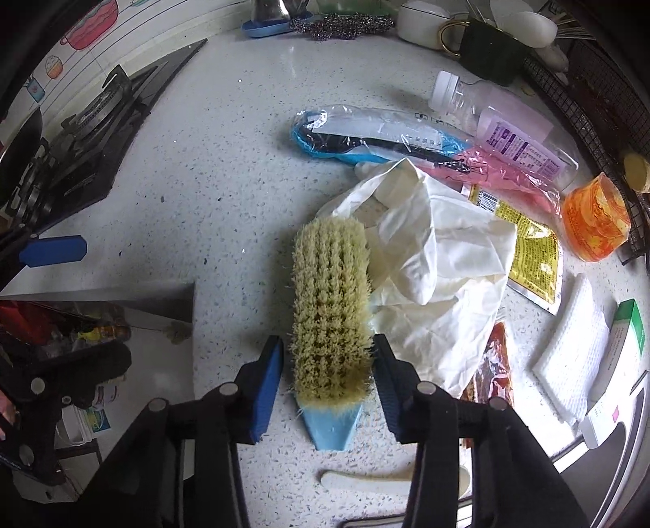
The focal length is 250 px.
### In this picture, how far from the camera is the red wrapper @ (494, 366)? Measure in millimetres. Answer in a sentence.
The camera is 117 millimeters from the red wrapper @ (494, 366).

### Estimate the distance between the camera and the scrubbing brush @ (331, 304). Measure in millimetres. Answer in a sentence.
It's about 107 millimeters away.

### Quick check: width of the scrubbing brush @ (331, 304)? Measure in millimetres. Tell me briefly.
34 millimeters

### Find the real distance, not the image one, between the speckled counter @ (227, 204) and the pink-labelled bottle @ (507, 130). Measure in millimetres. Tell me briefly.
Estimated: 218 millimeters.

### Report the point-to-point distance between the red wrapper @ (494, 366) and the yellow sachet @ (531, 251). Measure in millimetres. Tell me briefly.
Approximately 87 millimeters.

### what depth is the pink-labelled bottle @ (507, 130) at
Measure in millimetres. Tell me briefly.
About 123 millimeters.

